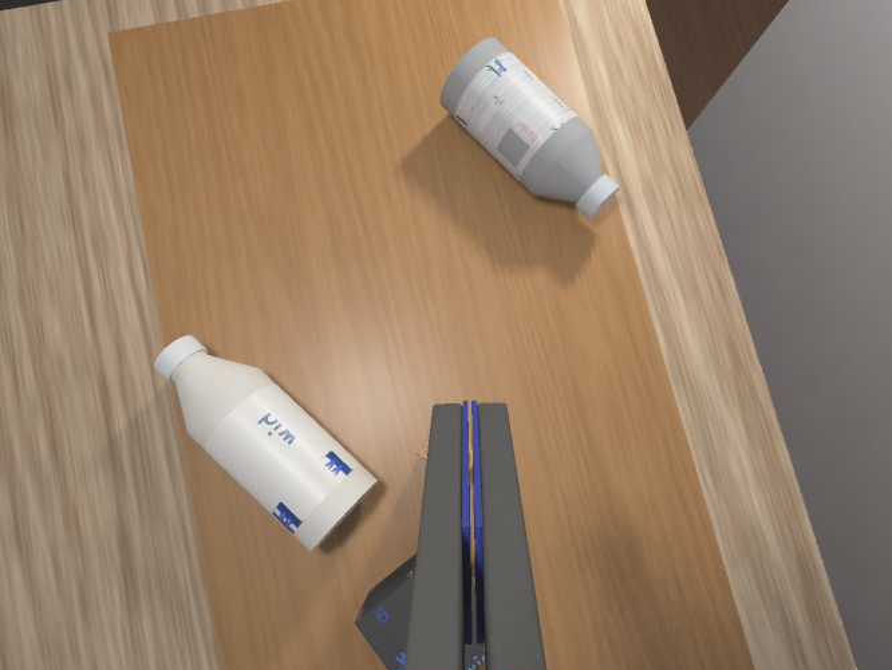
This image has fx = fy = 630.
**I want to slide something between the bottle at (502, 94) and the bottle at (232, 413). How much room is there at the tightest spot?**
0.214 m.

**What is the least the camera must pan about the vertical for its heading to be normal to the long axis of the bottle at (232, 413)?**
43°.

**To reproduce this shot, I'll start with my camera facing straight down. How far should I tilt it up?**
10°.

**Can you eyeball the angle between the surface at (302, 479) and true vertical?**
84°.

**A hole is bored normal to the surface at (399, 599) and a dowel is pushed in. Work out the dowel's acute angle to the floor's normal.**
1°.

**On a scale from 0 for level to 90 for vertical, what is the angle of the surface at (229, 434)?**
15°.

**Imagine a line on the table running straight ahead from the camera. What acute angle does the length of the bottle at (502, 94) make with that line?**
47°.

